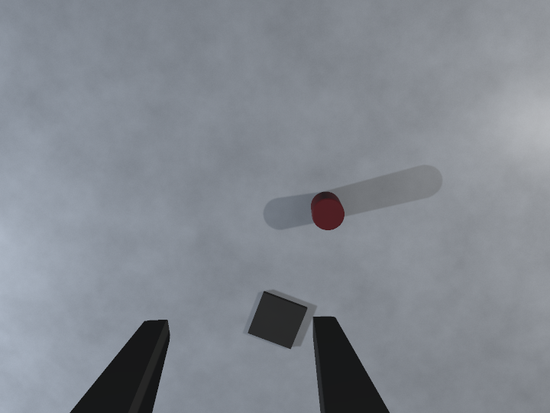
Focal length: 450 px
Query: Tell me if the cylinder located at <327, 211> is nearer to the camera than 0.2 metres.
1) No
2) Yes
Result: 1
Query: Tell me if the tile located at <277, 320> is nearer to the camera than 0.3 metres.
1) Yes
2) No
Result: 2
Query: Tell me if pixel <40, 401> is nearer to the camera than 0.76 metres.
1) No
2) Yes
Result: 2
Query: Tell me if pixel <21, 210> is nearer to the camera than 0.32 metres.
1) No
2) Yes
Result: 1
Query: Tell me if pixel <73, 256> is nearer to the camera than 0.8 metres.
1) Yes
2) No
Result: 1
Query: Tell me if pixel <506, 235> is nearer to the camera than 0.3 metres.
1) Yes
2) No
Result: 2
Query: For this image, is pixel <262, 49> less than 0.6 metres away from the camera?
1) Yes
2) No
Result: 1
